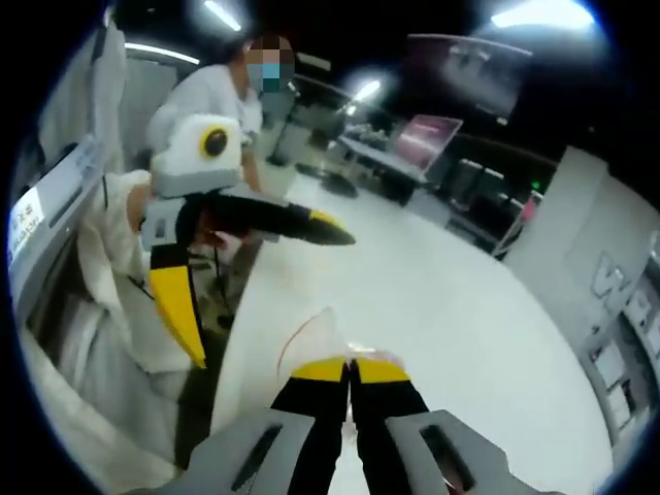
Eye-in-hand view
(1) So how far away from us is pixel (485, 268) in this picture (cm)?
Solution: 65.4
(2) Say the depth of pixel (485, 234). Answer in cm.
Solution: 213.2
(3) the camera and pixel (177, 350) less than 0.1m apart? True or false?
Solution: False
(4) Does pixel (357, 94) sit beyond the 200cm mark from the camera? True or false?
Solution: True
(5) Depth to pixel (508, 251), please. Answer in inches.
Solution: 86.4
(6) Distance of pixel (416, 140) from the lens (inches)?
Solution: 28.2
